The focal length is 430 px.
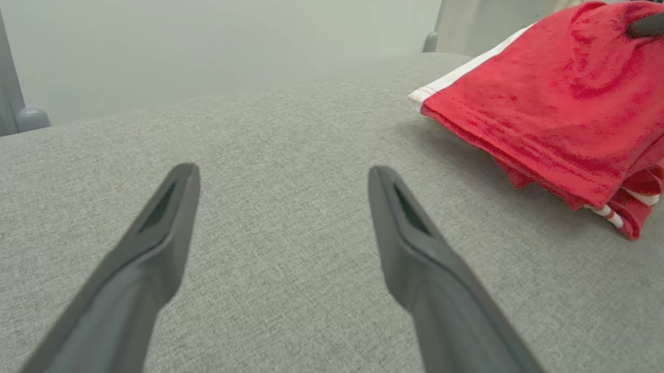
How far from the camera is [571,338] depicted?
0.23m

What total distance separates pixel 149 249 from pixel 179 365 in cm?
11.9

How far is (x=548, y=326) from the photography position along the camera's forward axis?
23.0cm

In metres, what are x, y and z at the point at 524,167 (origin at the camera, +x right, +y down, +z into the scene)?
(0.125, -0.013, 0.298)

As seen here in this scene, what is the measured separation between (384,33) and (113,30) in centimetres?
62.8

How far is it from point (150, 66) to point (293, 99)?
0.38 m

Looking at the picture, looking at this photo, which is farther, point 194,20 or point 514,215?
point 194,20

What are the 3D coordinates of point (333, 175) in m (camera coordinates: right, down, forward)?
(0.000, -0.008, 0.300)

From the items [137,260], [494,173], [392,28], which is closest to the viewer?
[137,260]

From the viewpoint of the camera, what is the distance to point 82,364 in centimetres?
5.6

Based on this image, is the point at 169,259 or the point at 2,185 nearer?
the point at 169,259

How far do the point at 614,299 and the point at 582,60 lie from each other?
16.7 centimetres

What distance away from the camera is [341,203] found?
275 millimetres

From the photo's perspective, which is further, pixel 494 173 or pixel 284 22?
pixel 284 22

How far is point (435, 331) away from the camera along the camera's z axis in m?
0.07

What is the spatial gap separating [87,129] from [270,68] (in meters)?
0.56

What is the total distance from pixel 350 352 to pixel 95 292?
148mm

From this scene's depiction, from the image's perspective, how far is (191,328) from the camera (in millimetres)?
187

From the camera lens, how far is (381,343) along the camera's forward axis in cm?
20.2

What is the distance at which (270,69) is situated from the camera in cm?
83.4

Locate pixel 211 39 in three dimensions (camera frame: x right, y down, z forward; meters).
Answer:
(-0.211, -0.259, 0.706)

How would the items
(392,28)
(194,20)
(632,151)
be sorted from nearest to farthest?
(632,151)
(194,20)
(392,28)

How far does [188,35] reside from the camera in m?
0.68
